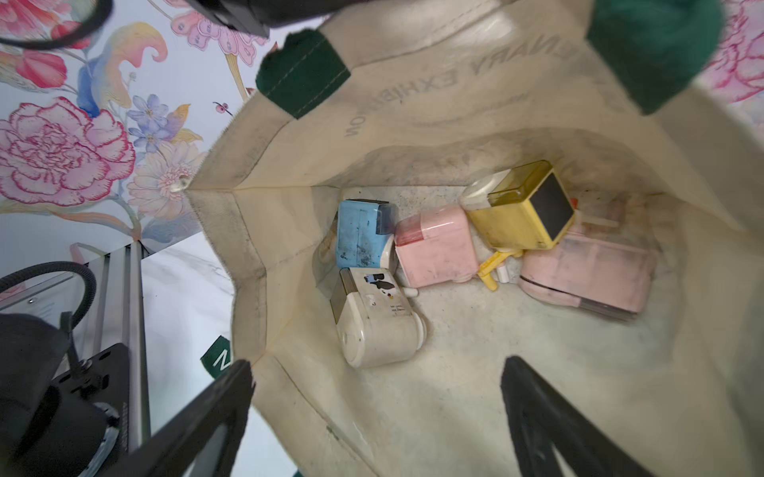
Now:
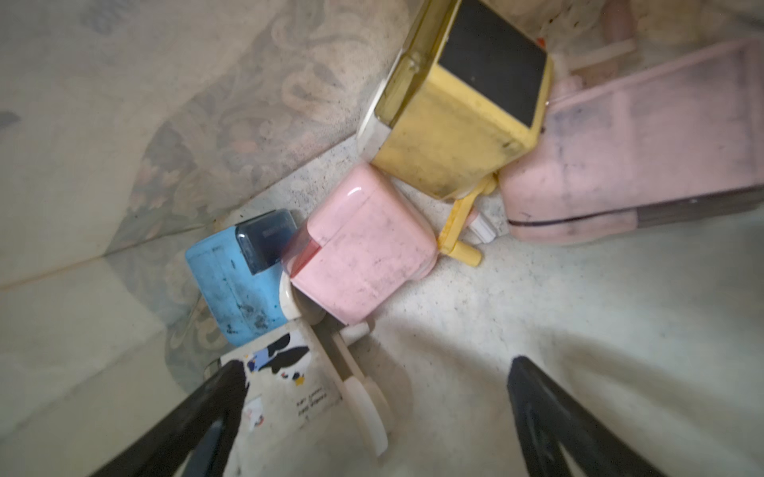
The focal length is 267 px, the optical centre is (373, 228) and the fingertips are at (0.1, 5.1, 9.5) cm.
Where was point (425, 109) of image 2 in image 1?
[513, 210]
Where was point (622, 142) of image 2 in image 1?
[588, 266]
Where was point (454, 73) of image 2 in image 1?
[533, 206]
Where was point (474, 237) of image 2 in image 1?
[496, 276]
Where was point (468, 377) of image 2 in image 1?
[467, 340]
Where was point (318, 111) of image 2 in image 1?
[447, 168]
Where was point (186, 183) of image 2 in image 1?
[361, 169]
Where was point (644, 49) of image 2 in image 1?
[624, 228]
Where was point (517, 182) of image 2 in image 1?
[534, 259]
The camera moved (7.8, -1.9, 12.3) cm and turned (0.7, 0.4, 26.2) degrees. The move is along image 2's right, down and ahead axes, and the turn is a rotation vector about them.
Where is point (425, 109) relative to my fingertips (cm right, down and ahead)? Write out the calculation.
Same point in image 1: (513, 210)
Lens distortion: small
With the camera's turn undone = (513, 210) rotated by (-0.7, -0.4, -26.2) degrees = (489, 154)
Disparity in x = 489 - 425 = 64 px
Pixels from centre = 489 - 373 = 116 px
Depth = (focal length * move right - pixels from centre * move ahead) / disparity = (267 * 7.8 - 116 * 12.3) / 64 = (2082.6 - 1426.8) / 64 = 655.8 / 64 = 10.2 cm
Right of the camera ~ 2.0 cm
Down from the camera ~ -4.3 cm
Offset = (right, down, depth) - fingertips = (2.0, -4.3, 10.2) - (0.1, 5.1, 9.5) = (1.9, -9.4, 0.7) cm
Would closing now pinch that exact spot? no
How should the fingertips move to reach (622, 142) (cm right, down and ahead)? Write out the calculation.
Same point in image 1: (588, 266)
Lens distortion: small
With the camera's turn undone = (588, 266) rotated by (-0.7, -0.4, -26.2) degrees = (580, 171)
Disparity in x = 580 - 622 = -42 px
Pixels from centre = 580 - 373 = 207 px
Depth = (focal length * move right - pixels from centre * move ahead) / disparity = (267 * 7.8 - 207 * 12.3) / (-42) = (2082.6 - 2546.1) / (-42) = -463.5 / (-42) = 11.0 cm
Right of the camera ~ 10.3 cm
Down from the camera ~ -3.3 cm
Offset = (right, down, depth) - fingertips = (10.3, -3.3, 11.0) - (0.1, 5.1, 9.5) = (10.2, -8.4, 1.5) cm
Would closing now pinch that exact spot? no
